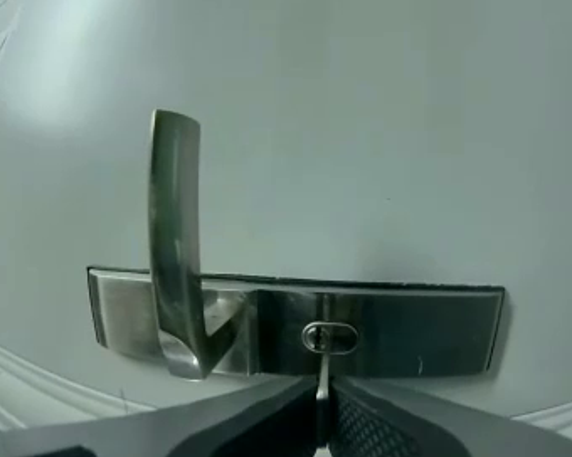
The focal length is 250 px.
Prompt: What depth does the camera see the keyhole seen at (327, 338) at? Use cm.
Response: Looks like 14.8 cm.

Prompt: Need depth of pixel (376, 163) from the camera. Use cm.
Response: Roughly 15.4 cm from the viewpoint.

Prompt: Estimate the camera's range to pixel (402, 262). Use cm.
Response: Depth: 15.0 cm.

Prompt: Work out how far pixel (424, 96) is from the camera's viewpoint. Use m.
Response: Pixel (424, 96) sits about 0.149 m away.

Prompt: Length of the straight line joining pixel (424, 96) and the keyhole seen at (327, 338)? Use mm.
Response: Estimated: 175 mm.

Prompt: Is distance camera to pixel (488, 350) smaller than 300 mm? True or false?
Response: True

